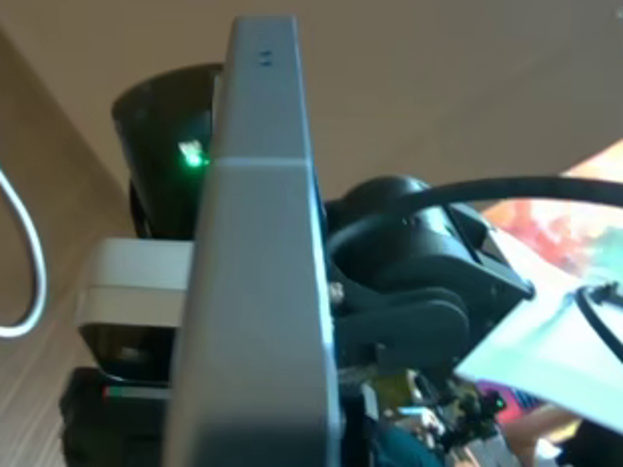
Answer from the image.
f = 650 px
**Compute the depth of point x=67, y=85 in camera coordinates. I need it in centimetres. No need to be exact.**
83 centimetres

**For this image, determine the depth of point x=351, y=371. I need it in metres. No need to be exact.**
0.26 metres

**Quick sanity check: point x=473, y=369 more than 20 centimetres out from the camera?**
Yep

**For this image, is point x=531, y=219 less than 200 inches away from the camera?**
Yep

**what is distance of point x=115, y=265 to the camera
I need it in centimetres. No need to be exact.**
15 centimetres

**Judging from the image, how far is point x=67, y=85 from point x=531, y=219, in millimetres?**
2055 millimetres

